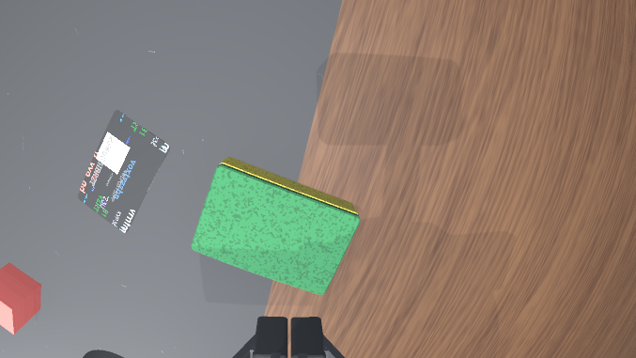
Prompt: How big a vertical shift, in the gripper's frame, aims the gripper at the block at 10,297?
1: down by 9 centimetres
2: up by 9 centimetres
Response: 1

Prompt: closest to fingertips? the card at 122,170 / the sponge at 274,226
1: the card
2: the sponge
Response: 2

Prompt: Would moving the gripper 20 centimetres in its pointing direction leave it still before the block at 10,297?
1: Yes
2: No
Response: 2

Prompt: To center the gripper on the block at 10,297, go left or right?
1: right
2: left
Response: 2

Prompt: fingertips to point 191,209, forward component along the approach axis only?
1: 14 centimetres
2: 9 centimetres
Response: 1

Prompt: How far left or right of the fingertips is point 191,209?
1: left by 8 centimetres
2: right by 8 centimetres
Response: 1

